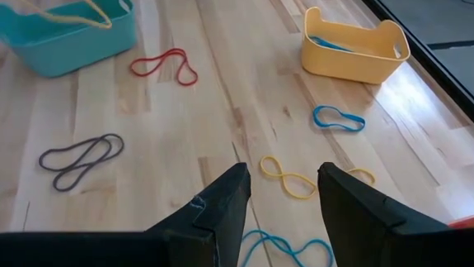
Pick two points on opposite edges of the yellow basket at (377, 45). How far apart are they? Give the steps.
Physical size ≈ 15.5 cm
Opposite edges: (303, 38), (408, 57)
Apparent size = √((408 - 303)² + (57 - 38)²) = 107 px
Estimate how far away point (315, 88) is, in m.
0.40
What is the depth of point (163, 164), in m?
0.30
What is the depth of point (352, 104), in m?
0.39
